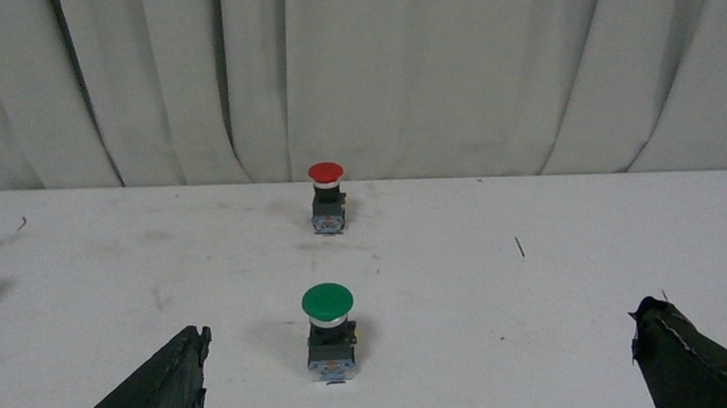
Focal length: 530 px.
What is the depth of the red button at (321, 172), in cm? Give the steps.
Real size ≈ 3.6 cm
Edges: (309, 172), (342, 172)
Apparent size = 342 - 309 = 33 px
Distance = focal length · real size / apparent size = 530 · 3.6 / 33 = 57.8 cm
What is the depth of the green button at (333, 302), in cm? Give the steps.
Real size ≈ 3.7 cm
Edges: (302, 302), (352, 302)
Apparent size = 352 - 302 = 50 px
Distance = focal length · real size / apparent size = 530 · 3.7 / 50 = 39.2 cm
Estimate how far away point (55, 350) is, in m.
0.47
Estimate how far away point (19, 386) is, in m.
0.43
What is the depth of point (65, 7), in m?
0.56
